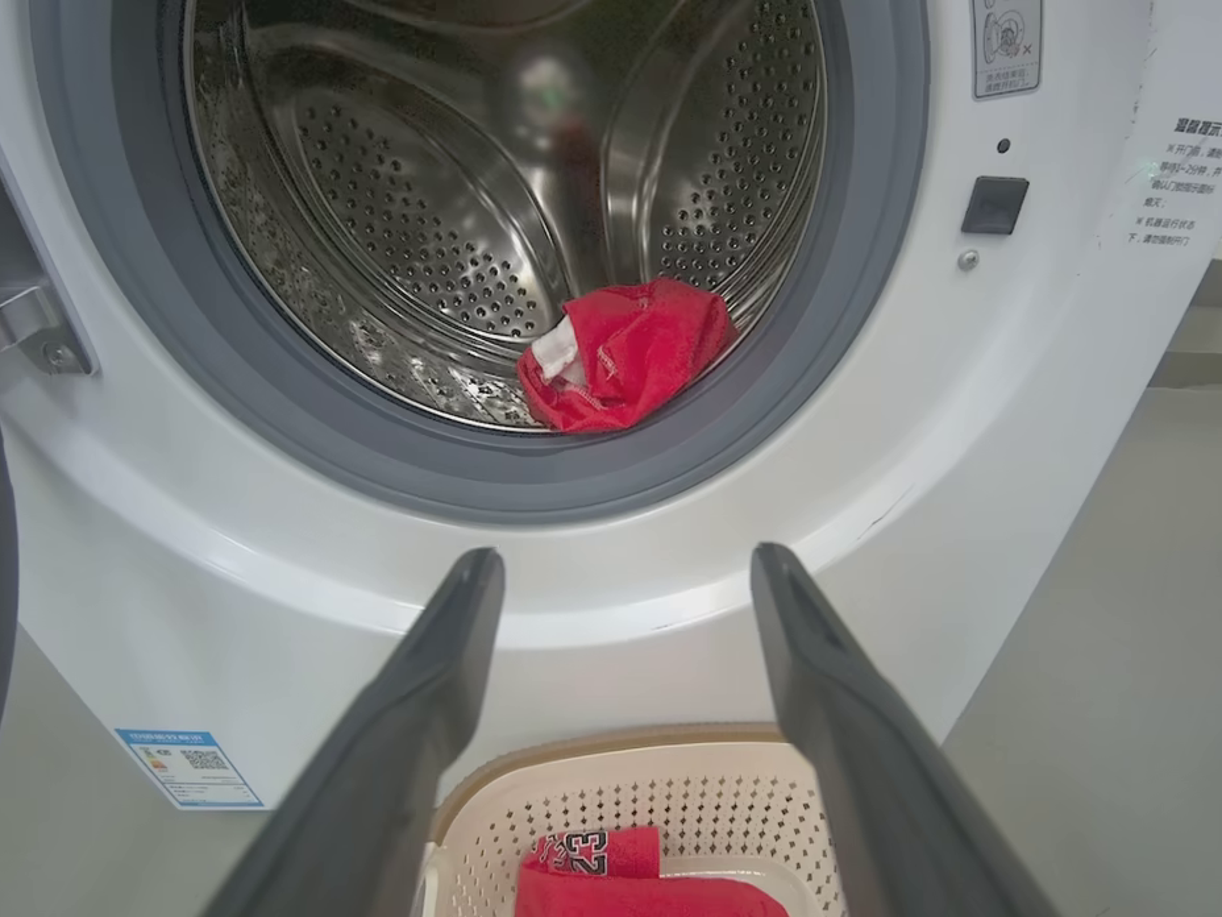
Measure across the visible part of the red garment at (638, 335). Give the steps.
True size ≈ 12.5 cm
Edge pixels: (536, 416), (698, 288)
Size in pixels = √((698 - 536)² + (416 - 288)²) = 206 px
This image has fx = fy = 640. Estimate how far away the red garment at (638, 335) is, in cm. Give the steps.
Depth = focal length · true size / size in pixels = 640 · 12.5 / 206 = 38.8 cm
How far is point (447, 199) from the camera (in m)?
0.59
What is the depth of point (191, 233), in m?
0.28
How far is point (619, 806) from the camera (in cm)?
45.5
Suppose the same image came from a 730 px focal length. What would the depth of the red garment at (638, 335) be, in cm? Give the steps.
Depth = focal length · true size / size in pixels = 730 · 12.5 / 206 = 44.3 cm
